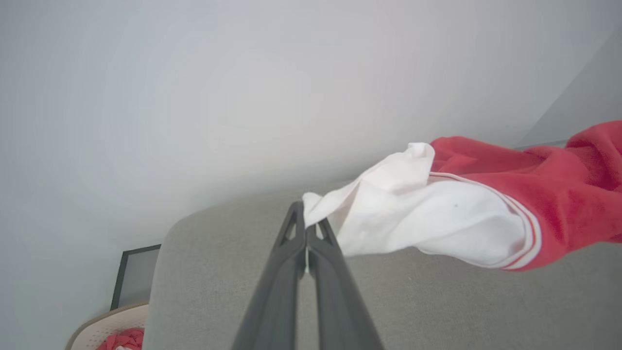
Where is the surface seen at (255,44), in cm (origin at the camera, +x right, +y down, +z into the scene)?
(-8.0, -17.7, 34.1)

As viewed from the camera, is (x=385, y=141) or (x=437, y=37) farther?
(x=385, y=141)

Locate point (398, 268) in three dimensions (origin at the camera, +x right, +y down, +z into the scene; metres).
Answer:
(0.145, 0.169, 0.392)

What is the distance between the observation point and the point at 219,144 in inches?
19.10

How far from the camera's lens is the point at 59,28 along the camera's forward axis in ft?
0.912

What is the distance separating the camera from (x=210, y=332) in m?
0.353

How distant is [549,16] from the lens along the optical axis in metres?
0.378

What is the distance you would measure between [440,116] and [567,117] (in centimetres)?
40.7

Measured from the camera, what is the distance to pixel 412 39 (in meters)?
0.376

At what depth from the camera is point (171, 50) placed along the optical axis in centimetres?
32.7

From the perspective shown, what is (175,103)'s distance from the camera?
1.302 feet

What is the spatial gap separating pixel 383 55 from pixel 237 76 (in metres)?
0.238

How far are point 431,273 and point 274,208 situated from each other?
0.301 meters

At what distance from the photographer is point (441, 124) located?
0.547 metres

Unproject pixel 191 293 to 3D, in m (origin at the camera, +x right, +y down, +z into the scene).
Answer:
(-0.198, 0.211, 0.389)

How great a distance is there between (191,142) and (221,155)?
0.066m

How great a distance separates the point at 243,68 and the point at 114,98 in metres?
0.212

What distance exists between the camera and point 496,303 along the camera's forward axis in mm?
351

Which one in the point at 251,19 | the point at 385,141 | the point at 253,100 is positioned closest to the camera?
the point at 251,19

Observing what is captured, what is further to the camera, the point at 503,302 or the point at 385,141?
the point at 385,141

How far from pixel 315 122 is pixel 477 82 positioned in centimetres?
33.6

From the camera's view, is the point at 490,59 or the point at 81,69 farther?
the point at 490,59

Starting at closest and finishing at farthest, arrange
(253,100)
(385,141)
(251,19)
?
1. (251,19)
2. (253,100)
3. (385,141)
